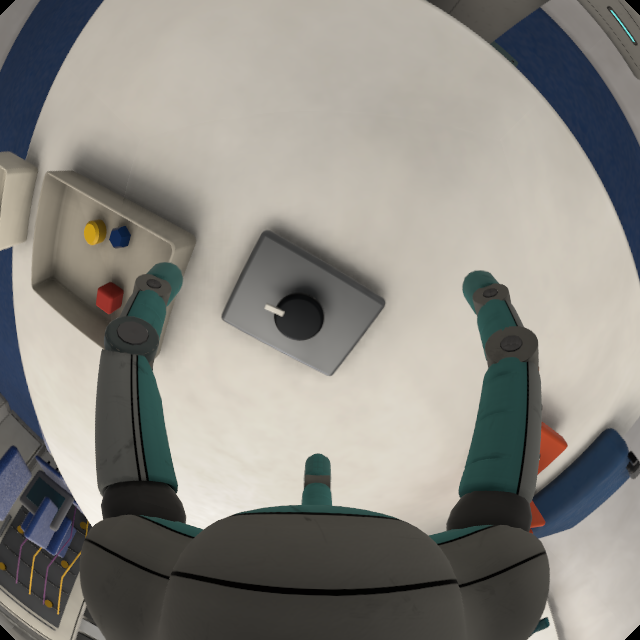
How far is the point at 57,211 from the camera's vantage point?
197 mm

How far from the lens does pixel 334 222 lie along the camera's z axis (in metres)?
0.23

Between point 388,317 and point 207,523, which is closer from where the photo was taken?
point 388,317

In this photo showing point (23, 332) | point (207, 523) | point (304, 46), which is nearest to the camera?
point (304, 46)

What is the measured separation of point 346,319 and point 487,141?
0.23 m

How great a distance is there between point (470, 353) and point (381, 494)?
31.4cm

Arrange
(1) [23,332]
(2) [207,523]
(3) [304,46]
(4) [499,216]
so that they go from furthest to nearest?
(2) [207,523] > (1) [23,332] > (4) [499,216] > (3) [304,46]

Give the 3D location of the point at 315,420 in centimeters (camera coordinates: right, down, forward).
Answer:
(-0.6, 12.8, 32.2)

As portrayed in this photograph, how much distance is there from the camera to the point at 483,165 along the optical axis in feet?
0.64

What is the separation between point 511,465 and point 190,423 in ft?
1.28

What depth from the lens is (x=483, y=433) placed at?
2.40 inches

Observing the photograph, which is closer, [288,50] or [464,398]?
[288,50]

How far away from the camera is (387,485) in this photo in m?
0.39

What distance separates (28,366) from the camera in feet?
1.05

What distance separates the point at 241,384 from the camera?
0.30 m

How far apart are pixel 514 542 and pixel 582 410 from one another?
0.62 meters

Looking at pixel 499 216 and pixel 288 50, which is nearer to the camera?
pixel 288 50

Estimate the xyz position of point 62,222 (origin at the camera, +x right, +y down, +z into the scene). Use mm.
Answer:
(-330, -125, 210)

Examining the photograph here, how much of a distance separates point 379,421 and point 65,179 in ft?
1.54

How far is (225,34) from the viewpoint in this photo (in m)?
0.14

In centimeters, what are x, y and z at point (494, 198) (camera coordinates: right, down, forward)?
(17.4, -12.1, 20.7)

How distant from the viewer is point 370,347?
0.908ft

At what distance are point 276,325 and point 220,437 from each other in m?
0.23
